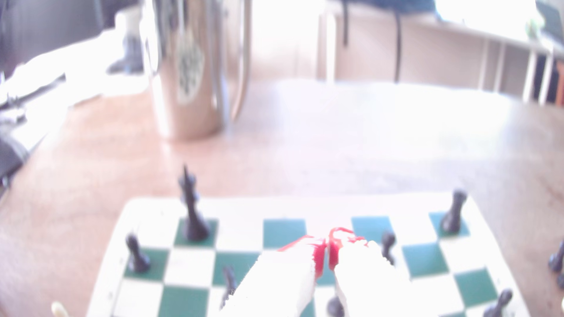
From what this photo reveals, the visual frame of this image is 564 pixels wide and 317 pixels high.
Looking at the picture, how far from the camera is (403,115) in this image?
48.2 centimetres

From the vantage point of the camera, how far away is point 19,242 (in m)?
0.25

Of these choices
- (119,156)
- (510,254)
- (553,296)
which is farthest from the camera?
(119,156)

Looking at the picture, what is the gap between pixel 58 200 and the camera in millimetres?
311

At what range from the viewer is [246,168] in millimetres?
369

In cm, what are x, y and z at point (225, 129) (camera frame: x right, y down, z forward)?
(-8.8, -4.6, 44.2)

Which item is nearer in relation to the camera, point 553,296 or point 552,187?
point 553,296

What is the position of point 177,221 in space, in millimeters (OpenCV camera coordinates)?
(-102, 48, 297)

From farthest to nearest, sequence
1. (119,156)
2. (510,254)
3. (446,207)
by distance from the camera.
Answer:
(119,156) > (446,207) > (510,254)

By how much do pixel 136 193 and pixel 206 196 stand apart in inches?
2.96

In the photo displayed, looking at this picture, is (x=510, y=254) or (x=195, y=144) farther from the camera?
(x=195, y=144)

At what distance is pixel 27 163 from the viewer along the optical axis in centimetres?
37.3

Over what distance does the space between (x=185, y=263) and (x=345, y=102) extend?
0.34m

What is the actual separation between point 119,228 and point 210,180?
0.349 ft

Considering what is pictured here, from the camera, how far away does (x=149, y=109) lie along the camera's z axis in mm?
497

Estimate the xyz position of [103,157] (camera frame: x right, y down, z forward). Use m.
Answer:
(-0.235, -0.010, 0.385)

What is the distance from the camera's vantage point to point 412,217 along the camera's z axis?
1.007 feet

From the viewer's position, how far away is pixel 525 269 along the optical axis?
0.24 m

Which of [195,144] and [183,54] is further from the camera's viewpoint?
[195,144]

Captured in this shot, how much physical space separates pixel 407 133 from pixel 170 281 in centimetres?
33.0

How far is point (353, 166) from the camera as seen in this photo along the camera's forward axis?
373 millimetres

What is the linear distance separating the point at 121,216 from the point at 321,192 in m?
0.19

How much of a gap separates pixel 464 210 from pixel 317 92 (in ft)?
1.00
